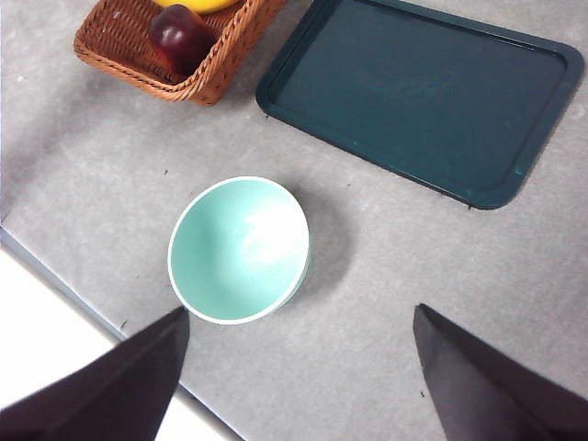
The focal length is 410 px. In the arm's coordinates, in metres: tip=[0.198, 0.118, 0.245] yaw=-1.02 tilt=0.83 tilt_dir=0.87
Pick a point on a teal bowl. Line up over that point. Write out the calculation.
Teal bowl: pixel (240, 250)
Where the gripper would land: (392, 367)
Gap right in the picture ≈ -0.131 m
Gap up in the picture ≈ 0.104 m
Picture right, in the arm's axes = (cos(yaw), sin(yaw)) = (cos(-1.02), sin(-1.02)) = (0.523, -0.852)
Picture up, in the arm's axes = (-sin(yaw), cos(yaw)) = (0.852, 0.523)
Move = gap right × picture right + gap up × picture up = -0.131 × (0.523, -0.852) + 0.104 × (0.852, 0.523) = (0.020, 0.166) m
Goal = tip + move = (0.198, 0.118) + (0.020, 0.166) = (0.218, 0.284) m
Distance to move = √(0.020² + 0.166²) = 0.167 m
Lined up before the move (within 0.02 m)? 0.167 ≥ 0.02, so no
